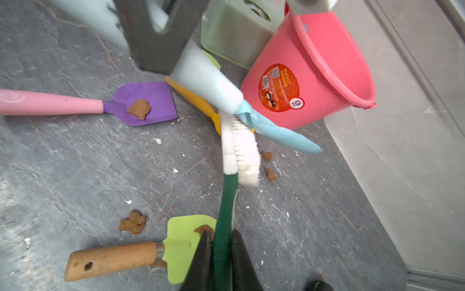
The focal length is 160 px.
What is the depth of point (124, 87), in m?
0.248
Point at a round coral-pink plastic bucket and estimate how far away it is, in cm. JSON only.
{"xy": [309, 76], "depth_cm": 23.7}
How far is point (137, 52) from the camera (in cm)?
6.1
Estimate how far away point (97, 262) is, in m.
0.157
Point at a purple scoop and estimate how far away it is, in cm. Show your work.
Pixel: (152, 91)
Edge pixels: (134, 82), (143, 124)
Size in the image = √((143 − 134)² + (124 − 82)²) = 43 px
Real size ≈ 6.5 cm
Distance from the camera = focal length × real size ÷ size in the image = 160 × 6.5 ÷ 43 = 24.2 cm
